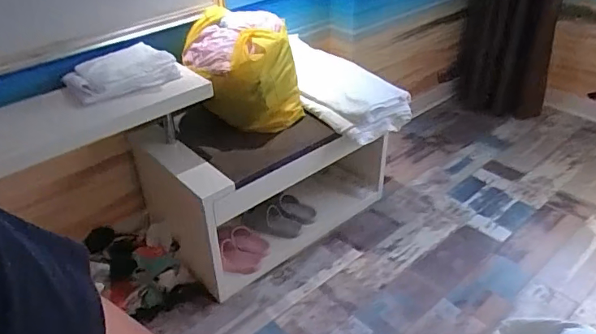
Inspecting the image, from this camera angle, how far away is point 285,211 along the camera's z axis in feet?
5.642

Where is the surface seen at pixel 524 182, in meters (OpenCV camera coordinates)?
(0.933, 0.065, 2.023)

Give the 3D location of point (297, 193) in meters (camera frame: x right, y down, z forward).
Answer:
(-0.001, 0.095, 1.767)

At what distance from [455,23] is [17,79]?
1.898m

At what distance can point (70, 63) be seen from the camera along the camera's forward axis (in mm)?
1235

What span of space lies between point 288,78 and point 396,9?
2.506ft

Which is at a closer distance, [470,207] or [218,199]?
[218,199]

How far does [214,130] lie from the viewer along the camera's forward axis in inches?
60.29

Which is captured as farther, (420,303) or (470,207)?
(470,207)

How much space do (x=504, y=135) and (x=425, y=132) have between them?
38.3 cm

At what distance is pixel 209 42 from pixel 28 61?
17.77 inches

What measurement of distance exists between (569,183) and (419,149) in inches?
24.19

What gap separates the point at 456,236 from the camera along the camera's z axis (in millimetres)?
1818

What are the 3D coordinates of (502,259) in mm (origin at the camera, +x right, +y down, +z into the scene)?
(718, 327, 1725)

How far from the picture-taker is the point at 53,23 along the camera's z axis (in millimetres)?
1184

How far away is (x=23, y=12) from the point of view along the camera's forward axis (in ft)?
3.763

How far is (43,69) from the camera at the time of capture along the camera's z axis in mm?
1219

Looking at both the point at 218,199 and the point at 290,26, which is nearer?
the point at 218,199

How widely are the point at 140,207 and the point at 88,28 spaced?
23.17 inches

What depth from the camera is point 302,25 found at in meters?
1.827

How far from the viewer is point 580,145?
2212 mm

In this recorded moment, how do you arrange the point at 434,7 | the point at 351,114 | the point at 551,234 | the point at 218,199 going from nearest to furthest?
the point at 218,199 < the point at 351,114 < the point at 551,234 < the point at 434,7

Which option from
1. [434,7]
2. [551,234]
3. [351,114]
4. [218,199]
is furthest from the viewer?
[434,7]
